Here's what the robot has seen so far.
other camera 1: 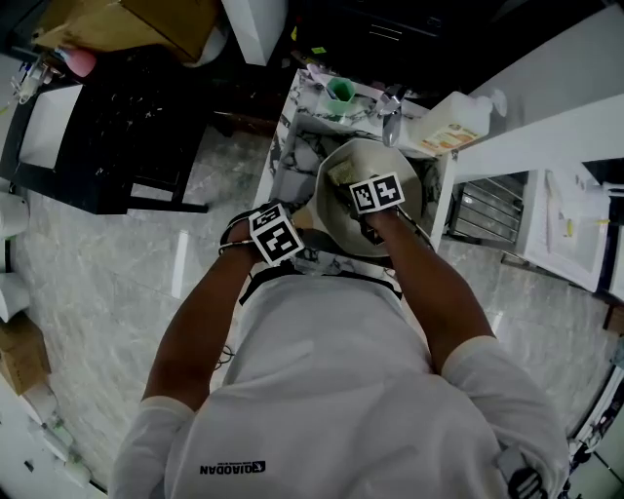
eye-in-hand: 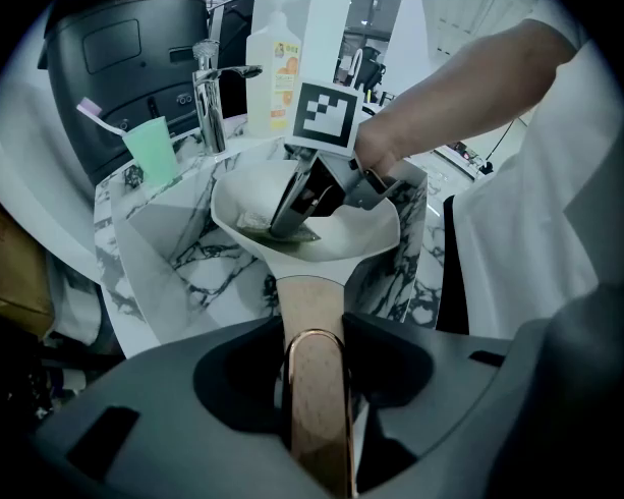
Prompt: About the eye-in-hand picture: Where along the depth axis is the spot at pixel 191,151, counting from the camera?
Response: The image puts the spot at pixel 191,151 at a depth of 22.0 cm.

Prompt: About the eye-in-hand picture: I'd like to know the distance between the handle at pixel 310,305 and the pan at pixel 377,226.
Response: A string stretched from the handle at pixel 310,305 to the pan at pixel 377,226 would measure 23.2 cm.

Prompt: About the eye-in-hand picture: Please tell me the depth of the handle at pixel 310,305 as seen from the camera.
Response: The camera is separated from the handle at pixel 310,305 by 10.3 cm.

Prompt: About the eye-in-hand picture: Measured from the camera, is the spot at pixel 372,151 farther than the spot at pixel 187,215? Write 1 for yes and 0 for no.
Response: 0

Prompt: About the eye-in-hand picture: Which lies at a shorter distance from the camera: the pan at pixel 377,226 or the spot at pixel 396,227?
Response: For the pan at pixel 377,226 versus the spot at pixel 396,227, closer to the camera is the spot at pixel 396,227.

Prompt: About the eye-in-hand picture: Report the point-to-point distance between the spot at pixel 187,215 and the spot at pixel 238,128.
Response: The spot at pixel 187,215 and the spot at pixel 238,128 are 22.9 cm apart.

